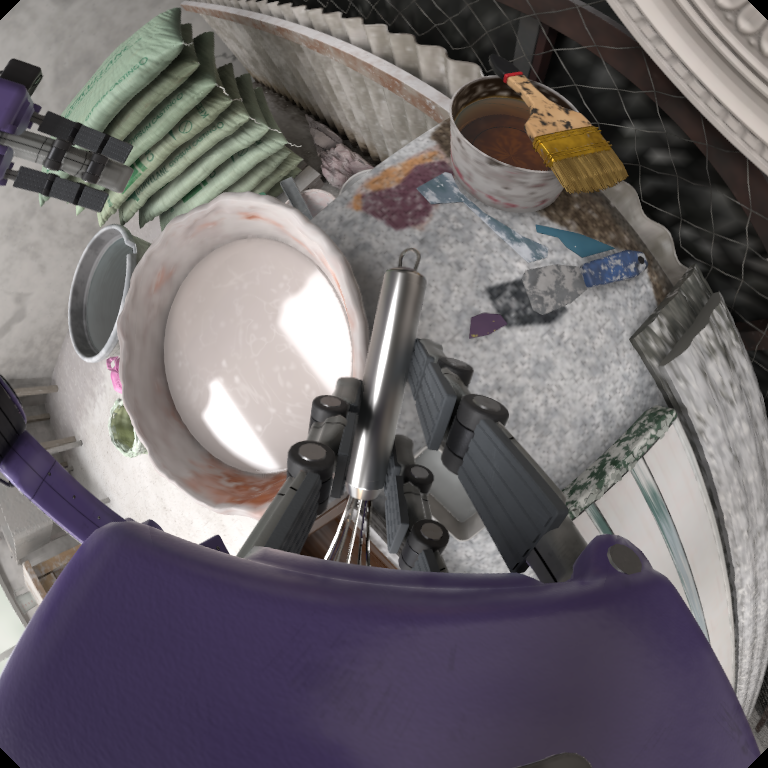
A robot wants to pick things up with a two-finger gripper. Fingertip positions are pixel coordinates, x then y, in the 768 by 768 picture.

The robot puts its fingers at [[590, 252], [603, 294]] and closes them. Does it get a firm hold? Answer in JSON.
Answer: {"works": true}

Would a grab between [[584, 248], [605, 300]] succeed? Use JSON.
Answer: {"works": true}

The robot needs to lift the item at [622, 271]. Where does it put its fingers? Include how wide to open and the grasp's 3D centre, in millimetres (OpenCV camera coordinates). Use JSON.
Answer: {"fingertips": [[604, 247], [621, 291]], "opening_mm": 53, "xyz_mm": [253, -126, 272]}

